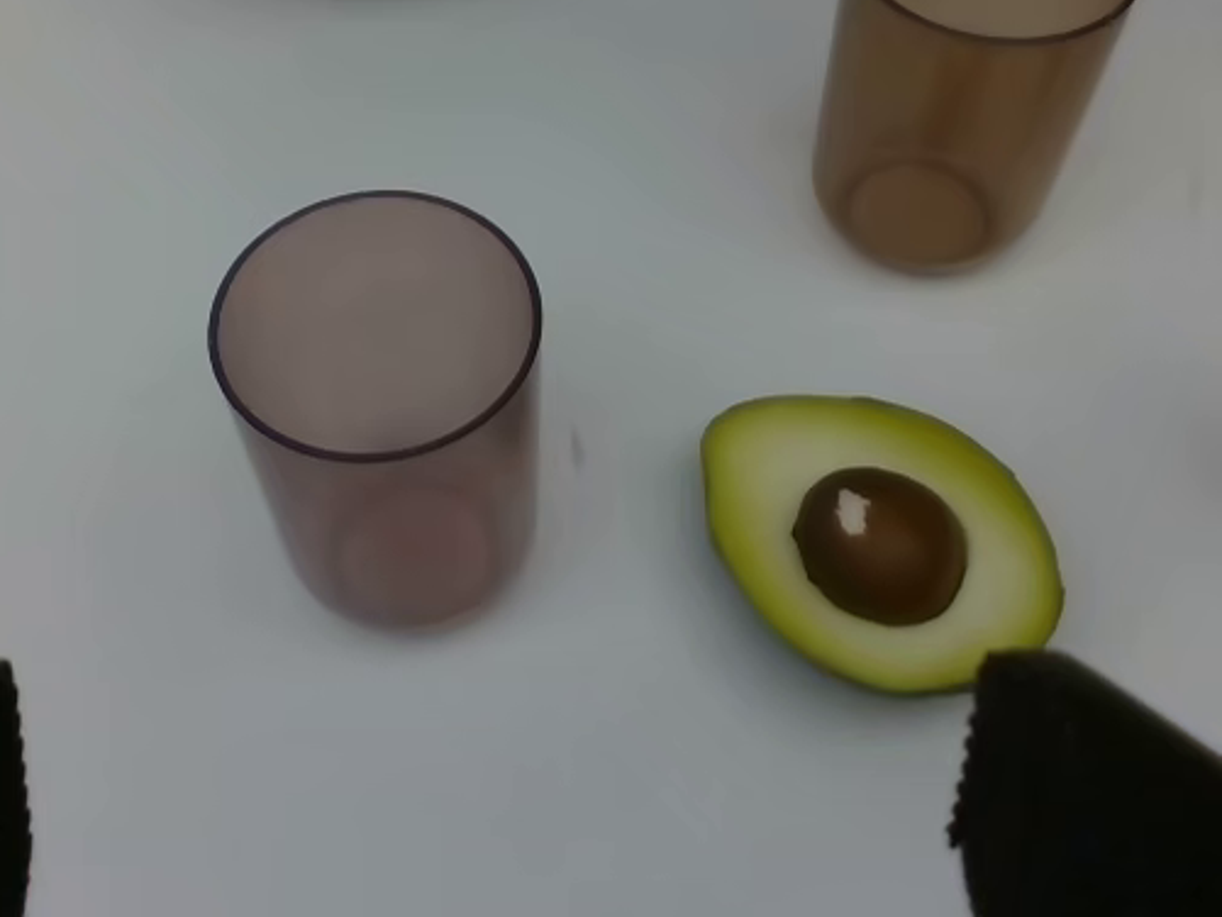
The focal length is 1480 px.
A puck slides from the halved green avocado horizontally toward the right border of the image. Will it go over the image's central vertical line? No.
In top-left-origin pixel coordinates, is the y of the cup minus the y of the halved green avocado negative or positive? Negative.
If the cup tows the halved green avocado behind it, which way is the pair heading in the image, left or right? Left.
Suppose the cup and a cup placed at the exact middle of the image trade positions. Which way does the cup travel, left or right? Right.
